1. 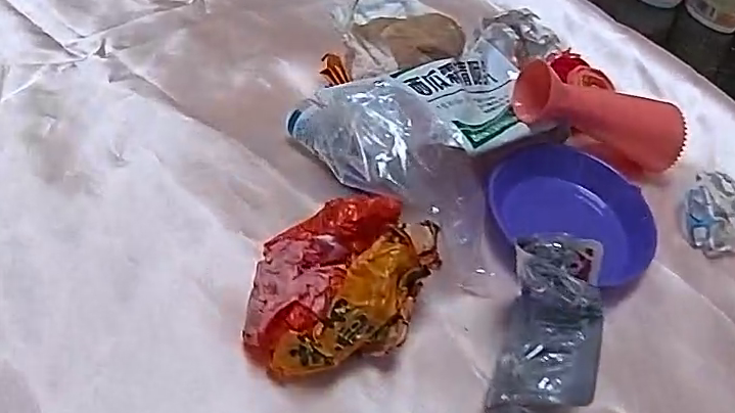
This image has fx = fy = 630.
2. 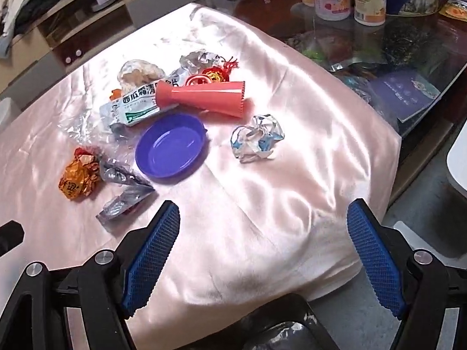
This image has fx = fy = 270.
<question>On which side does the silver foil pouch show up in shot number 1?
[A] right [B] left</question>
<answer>A</answer>
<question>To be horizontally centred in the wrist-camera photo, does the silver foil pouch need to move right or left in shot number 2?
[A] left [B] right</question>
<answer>B</answer>
